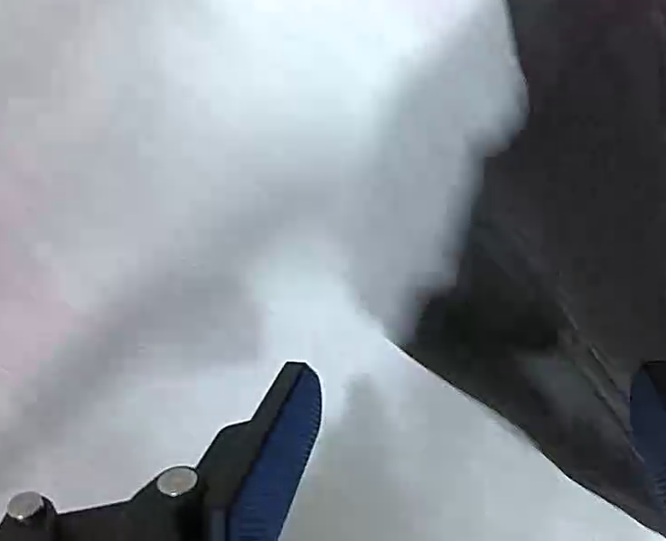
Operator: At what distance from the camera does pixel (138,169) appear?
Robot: approximately 13.9cm
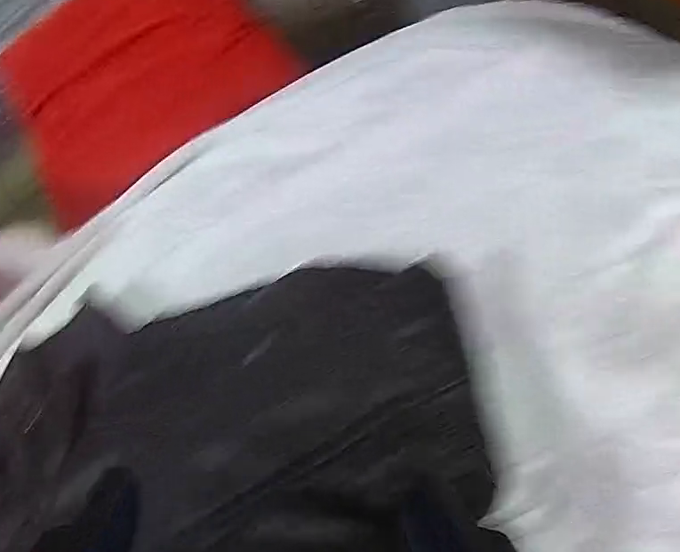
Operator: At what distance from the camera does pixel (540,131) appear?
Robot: approximately 32.4cm
